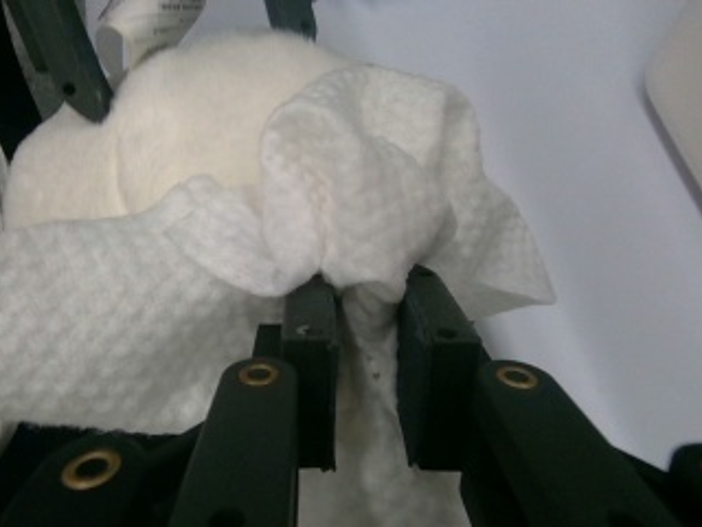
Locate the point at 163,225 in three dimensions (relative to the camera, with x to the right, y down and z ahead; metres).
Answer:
(-0.038, -0.008, 0.094)

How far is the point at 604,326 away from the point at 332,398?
0.651 ft

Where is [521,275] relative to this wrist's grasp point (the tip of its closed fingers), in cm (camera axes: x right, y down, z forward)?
(4.1, -0.4, 0.6)

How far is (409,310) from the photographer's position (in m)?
0.085

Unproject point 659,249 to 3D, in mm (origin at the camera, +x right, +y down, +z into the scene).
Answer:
(154, -7, 251)

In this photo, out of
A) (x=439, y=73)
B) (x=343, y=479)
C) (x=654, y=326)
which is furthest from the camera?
(x=439, y=73)

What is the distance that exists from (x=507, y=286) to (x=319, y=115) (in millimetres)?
60

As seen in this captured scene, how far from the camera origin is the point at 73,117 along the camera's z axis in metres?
0.133

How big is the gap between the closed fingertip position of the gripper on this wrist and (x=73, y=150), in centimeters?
9.1

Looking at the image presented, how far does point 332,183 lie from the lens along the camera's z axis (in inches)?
3.52

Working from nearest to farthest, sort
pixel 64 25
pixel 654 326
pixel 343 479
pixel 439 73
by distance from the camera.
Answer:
1. pixel 343 479
2. pixel 64 25
3. pixel 654 326
4. pixel 439 73

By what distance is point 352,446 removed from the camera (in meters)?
0.090

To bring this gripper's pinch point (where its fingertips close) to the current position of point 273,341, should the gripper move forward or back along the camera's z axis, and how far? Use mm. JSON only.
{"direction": "back", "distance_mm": 28}

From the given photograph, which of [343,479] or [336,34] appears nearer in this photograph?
[343,479]

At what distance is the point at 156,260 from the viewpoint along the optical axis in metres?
0.091

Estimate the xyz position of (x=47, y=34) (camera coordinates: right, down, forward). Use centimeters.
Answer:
(-7.6, -5.7, 11.2)

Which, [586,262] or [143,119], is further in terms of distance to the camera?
[586,262]

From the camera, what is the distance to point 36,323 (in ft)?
0.277

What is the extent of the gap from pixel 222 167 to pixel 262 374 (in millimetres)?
51

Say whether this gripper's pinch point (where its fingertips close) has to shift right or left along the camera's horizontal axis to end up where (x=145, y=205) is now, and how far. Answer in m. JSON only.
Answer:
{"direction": "left", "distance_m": 0.046}

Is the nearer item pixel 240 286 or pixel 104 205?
pixel 240 286

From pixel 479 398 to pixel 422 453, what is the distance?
0.052 feet

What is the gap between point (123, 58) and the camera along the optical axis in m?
0.131

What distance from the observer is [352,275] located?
89 millimetres

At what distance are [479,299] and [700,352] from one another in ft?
0.559

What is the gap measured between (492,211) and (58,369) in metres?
0.097

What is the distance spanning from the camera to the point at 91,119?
0.399 feet
